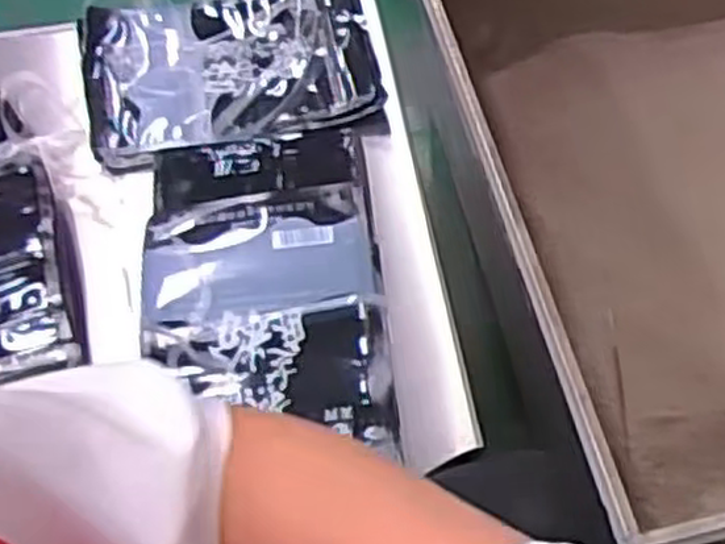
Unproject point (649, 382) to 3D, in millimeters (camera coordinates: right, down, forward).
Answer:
(319, 123, 1051)

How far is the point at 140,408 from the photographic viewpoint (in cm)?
36.4

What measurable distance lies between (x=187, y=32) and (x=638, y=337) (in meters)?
0.594

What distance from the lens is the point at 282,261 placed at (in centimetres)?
76.2

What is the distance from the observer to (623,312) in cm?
109.3

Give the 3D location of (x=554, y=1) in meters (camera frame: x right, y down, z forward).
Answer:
(0.252, -0.355, 1.232)

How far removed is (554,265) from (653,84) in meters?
0.329

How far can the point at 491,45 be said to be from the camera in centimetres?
128.4

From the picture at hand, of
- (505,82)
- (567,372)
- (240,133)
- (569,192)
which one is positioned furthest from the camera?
(505,82)

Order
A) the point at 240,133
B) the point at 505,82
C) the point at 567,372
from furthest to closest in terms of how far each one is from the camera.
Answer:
1. the point at 505,82
2. the point at 240,133
3. the point at 567,372

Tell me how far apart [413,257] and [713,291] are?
44.3 cm

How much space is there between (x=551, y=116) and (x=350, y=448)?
997 mm

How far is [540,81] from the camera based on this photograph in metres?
1.304

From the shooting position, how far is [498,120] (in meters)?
1.315

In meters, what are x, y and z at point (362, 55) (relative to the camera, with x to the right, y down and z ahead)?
(0.000, -0.200, 0.881)

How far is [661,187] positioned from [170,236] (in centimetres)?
67.7

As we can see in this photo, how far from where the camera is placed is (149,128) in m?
0.912

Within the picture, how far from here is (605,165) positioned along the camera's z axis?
122.2 cm

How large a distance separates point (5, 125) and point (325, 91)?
0.295m

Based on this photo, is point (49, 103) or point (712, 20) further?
point (712, 20)

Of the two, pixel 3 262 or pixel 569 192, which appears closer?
pixel 3 262

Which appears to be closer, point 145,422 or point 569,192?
point 145,422

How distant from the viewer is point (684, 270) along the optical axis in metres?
1.110
